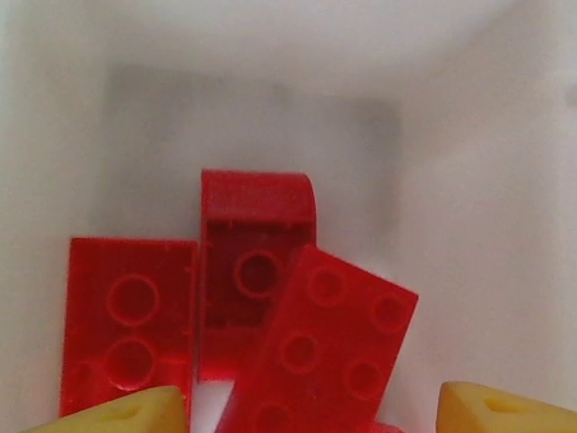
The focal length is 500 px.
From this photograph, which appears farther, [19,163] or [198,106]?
[198,106]

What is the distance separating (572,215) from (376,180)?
79 mm

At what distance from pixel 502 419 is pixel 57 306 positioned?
9.9 centimetres

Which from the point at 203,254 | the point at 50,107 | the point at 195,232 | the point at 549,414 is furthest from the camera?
the point at 195,232

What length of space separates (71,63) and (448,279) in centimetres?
11.0

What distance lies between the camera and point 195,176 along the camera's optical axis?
15.7 centimetres

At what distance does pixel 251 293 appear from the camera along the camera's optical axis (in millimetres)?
135

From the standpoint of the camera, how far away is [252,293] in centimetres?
13.5

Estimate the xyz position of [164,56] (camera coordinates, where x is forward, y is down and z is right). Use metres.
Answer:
(0.151, -0.048, -0.037)

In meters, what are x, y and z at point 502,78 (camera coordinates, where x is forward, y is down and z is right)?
(0.115, -0.033, 0.050)

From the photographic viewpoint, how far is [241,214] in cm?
13.7

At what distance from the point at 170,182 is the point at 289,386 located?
0.076m

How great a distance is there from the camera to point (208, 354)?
13.1 cm

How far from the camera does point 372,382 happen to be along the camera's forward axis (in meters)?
0.111

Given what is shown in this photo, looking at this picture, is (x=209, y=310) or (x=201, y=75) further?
(x=201, y=75)

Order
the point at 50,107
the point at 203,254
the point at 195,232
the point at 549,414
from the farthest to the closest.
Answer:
the point at 195,232, the point at 203,254, the point at 50,107, the point at 549,414

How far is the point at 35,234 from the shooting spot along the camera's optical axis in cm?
10.1

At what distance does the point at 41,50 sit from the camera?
0.097 m

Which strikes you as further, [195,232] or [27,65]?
[195,232]

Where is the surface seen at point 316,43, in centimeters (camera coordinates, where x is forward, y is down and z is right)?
(14.3, -5.0, 0.8)

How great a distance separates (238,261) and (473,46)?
84mm

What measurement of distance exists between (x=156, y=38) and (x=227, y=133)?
3.5 centimetres

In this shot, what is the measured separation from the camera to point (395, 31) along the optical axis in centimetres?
13.4
